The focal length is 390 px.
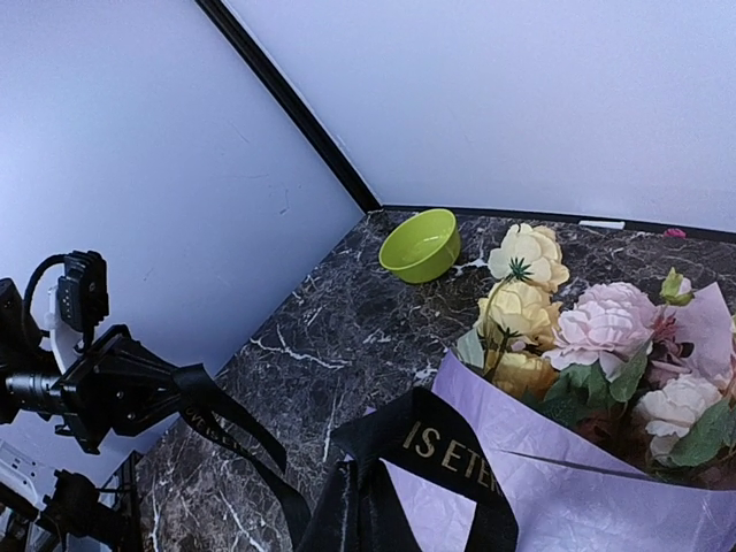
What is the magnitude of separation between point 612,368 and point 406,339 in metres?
0.275

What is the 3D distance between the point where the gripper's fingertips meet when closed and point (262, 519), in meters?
0.364

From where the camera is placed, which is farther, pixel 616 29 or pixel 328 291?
pixel 328 291

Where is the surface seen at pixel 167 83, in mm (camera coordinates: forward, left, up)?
(602, 346, 353)

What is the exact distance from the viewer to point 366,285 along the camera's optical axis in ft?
1.946

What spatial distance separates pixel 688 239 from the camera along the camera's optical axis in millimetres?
292

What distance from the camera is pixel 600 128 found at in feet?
1.079

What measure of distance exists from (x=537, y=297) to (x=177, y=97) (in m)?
0.674

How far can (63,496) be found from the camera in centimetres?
39.1

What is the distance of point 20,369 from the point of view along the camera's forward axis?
242 millimetres

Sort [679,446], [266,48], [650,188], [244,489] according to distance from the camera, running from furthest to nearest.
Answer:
[266,48] → [244,489] → [650,188] → [679,446]

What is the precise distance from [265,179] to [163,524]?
0.624 meters

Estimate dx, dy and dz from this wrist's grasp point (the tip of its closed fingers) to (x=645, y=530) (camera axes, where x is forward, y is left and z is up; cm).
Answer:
(3.5, -14.1, -7.2)

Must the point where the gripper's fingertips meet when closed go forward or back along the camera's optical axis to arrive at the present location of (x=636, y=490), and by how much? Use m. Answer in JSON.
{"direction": "forward", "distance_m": 0.048}

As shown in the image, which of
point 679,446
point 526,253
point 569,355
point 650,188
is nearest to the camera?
point 679,446

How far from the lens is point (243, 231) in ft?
2.379

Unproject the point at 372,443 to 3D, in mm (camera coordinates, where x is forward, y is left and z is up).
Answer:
(84, -3, -38)

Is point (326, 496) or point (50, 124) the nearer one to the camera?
point (326, 496)

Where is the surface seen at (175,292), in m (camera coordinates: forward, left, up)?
(0.675, 0.336, -0.028)

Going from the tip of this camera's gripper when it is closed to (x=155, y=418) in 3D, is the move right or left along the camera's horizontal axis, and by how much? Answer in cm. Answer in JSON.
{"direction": "left", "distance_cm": 15.2}

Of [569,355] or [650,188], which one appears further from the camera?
[650,188]

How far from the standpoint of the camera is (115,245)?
1.991 ft

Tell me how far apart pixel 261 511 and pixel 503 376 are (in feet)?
1.014

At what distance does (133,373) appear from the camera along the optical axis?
24.5 cm

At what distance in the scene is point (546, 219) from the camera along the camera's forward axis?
0.458 metres

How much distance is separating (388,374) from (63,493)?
0.496 meters

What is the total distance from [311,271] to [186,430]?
0.396 m
